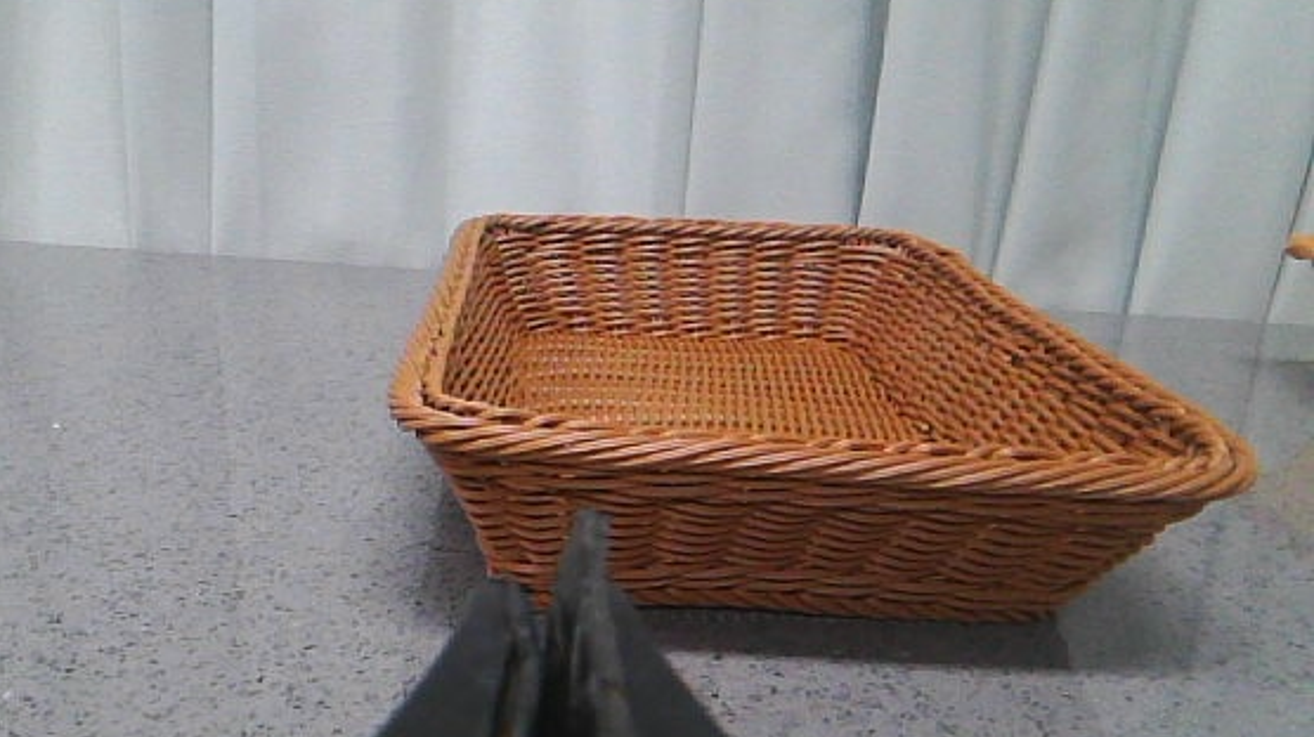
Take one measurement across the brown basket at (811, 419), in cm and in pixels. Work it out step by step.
Actual span ≈ 23.8 cm
Edge pixels: (391, 396), (1245, 442)
Span in the image = sqrt((1245 - 391)^2 + (442 - 396)^2) = 855 px
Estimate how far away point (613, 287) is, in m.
0.608
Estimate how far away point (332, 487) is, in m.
0.423
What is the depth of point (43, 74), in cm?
74.9
